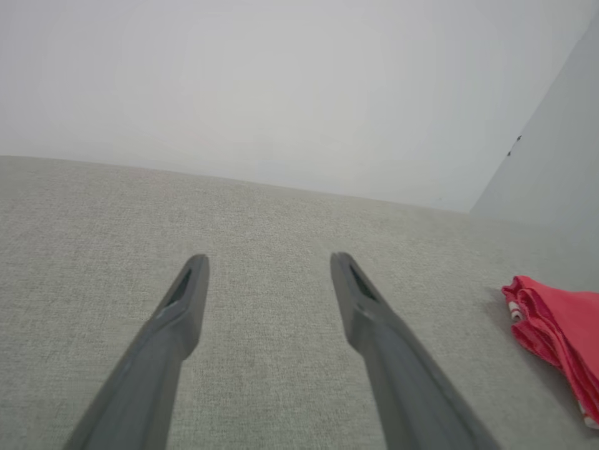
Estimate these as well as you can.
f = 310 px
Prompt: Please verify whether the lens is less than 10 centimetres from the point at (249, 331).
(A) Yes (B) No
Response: B

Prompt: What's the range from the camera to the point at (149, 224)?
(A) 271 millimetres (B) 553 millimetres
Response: A

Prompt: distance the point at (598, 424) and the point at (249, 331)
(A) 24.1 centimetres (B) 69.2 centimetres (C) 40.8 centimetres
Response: A

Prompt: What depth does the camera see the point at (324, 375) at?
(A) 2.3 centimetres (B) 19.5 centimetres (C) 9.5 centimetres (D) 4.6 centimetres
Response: B

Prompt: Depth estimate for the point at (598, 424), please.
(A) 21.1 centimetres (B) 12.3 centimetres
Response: A

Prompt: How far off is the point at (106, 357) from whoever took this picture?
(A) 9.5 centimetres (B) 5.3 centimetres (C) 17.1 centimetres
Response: C

